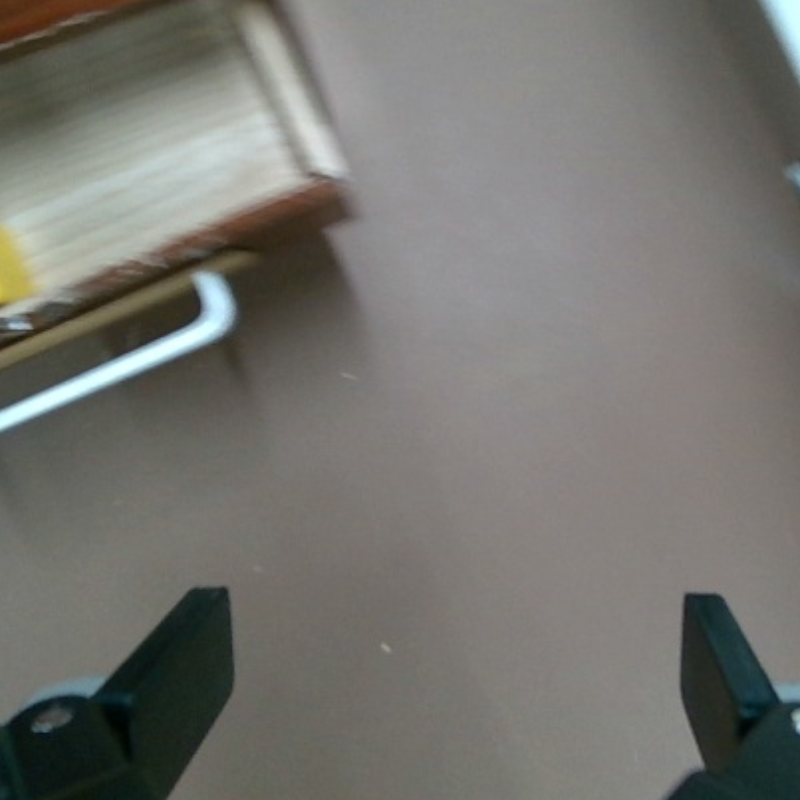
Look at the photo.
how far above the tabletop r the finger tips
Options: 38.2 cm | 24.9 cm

38.2 cm

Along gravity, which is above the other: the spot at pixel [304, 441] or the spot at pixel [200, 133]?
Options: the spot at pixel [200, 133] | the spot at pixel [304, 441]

the spot at pixel [200, 133]

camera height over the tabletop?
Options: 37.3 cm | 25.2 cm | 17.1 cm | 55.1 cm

55.1 cm

